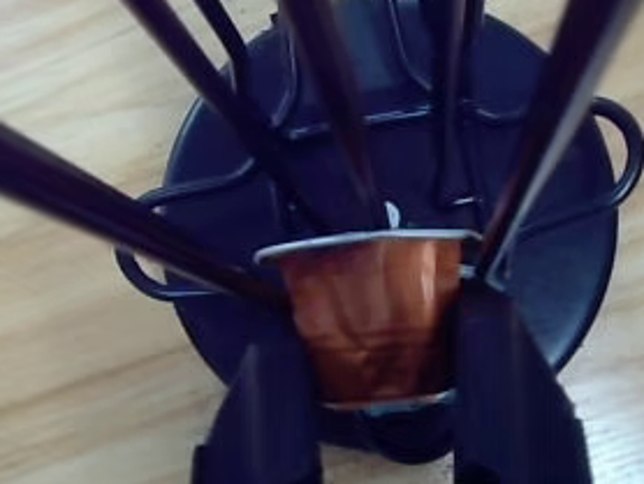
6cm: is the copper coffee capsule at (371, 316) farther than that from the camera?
Yes.

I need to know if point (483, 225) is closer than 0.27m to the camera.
Yes.

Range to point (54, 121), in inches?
About 7.7in.

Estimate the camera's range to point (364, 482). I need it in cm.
About 16.4cm.

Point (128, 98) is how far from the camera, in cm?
About 19.3cm.

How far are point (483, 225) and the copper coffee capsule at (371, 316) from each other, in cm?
About 6.3cm.

